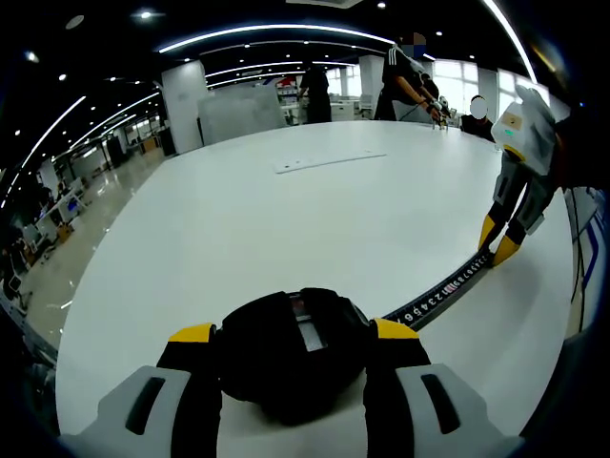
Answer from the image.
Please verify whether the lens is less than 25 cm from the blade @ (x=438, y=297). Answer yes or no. yes
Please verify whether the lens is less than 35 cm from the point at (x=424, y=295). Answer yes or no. yes
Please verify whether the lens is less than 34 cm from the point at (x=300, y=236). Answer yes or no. yes
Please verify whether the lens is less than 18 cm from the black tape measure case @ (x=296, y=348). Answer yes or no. yes
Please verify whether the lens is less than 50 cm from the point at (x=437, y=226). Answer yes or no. yes
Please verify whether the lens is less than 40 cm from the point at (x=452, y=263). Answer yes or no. yes
